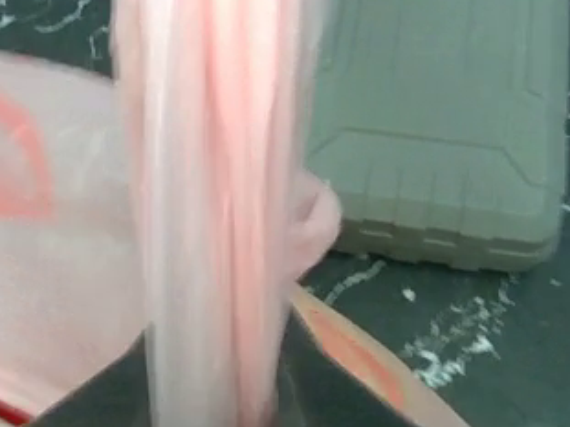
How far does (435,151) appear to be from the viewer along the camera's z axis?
331mm

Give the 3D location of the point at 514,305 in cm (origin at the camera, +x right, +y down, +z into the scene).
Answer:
(9.9, 4.0, 35.2)

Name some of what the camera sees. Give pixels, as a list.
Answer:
- stretched handle strip [219, 32]

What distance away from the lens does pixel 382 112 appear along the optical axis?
1.114ft

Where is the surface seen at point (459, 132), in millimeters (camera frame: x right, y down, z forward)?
(71, -34, 334)

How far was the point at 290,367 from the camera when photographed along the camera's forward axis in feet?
0.341

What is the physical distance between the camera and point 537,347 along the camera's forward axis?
0.344 meters

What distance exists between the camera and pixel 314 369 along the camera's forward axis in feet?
0.341

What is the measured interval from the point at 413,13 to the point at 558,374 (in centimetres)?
16.8

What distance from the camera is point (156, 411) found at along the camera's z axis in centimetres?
8.9

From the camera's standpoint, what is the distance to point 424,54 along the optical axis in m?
0.351

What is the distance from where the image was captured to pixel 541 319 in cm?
34.9
